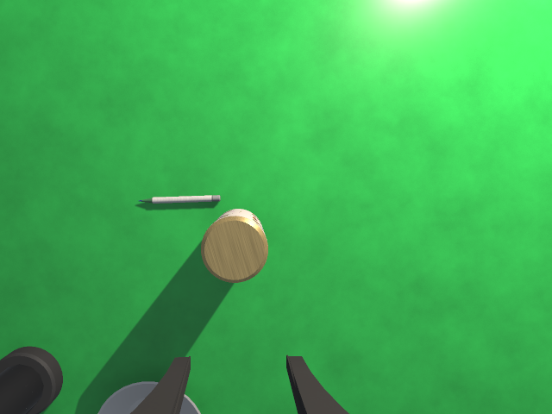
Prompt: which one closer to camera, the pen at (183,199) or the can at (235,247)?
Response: can

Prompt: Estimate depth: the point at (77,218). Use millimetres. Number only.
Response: 407

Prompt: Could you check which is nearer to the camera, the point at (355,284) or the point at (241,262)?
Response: point at (241,262)

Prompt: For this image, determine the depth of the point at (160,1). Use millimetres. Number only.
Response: 402

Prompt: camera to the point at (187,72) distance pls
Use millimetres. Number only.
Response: 410

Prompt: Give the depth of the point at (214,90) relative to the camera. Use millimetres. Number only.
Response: 415

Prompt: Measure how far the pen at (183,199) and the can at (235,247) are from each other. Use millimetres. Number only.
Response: 141

